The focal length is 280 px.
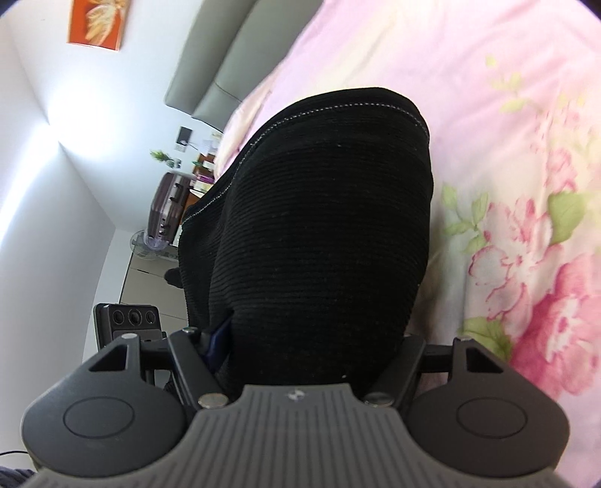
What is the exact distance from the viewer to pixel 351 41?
450mm

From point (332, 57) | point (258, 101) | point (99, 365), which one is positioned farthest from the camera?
point (258, 101)

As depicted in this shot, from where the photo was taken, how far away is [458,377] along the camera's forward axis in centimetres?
6.2

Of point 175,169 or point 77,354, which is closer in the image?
point 175,169

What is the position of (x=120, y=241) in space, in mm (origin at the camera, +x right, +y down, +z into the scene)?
(-2378, -148, 3131)

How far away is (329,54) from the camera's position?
525 mm

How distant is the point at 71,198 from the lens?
2.088 meters

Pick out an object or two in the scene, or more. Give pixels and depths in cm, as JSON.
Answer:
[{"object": "grey headboard", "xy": [210, 68], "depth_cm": 112.9}, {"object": "purple suitcase", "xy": [167, 210], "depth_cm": 202.2}, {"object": "pink floral sheet", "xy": [526, 225], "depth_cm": 13.8}]

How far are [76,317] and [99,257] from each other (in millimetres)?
819

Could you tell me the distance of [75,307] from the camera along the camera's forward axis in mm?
2445

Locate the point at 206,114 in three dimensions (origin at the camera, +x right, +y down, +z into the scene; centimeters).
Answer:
(-54.1, -78.7, 139.4)

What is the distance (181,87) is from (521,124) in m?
1.620

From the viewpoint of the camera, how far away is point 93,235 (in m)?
2.652

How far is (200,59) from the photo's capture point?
1085 millimetres

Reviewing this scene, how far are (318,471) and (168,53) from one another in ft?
5.798

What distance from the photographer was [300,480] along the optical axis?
37mm

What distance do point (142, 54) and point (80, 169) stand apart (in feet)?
5.331

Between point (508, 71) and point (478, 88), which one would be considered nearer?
point (508, 71)
